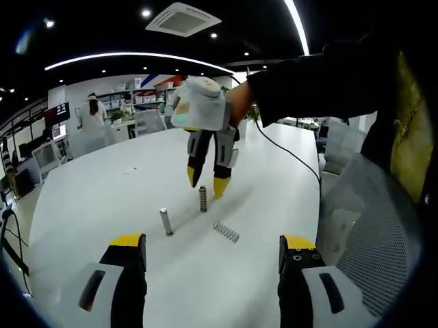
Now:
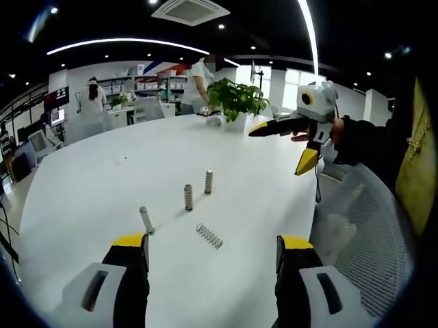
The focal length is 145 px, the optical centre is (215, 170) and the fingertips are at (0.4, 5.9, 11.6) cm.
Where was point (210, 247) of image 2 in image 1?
[227, 242]
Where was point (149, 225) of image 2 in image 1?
[168, 226]
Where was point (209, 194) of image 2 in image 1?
[220, 196]
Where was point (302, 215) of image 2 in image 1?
[309, 211]
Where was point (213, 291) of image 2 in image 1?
[231, 288]
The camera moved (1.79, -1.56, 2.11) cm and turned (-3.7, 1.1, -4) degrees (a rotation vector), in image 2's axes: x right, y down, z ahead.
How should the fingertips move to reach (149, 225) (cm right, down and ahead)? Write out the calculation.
In image 1: (168, 226)
Lens distortion: too large to triangulate
Depth by eye ≈ 20.9 cm
Right of the camera ≈ -10.9 cm
Down from the camera ≈ 9.1 cm
From the fingertips = (right, down, depth) − fingertips = (-10.9, 9.1, 20.9) − (0.4, 5.9, 11.6) = (-11.3, 3.2, 9.3) cm
Between the fingers? no
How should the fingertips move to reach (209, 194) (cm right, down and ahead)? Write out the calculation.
In image 1: (220, 196)
Lens distortion: small
Without the rotation = (220, 196) rotated by (3.7, -1.1, 4) degrees = (216, 187)
Shift in x = 216 − 209 = 7 px, too small to triangulate
Depth by eye ≈ 33.2 cm
Right of the camera ≈ -1.5 cm
Down from the camera ≈ 5.6 cm
From the fingertips = (right, down, depth) − fingertips = (-1.5, 5.6, 33.2) − (0.4, 5.9, 11.6) = (-1.9, -0.3, 21.6) cm
Between the fingers? no
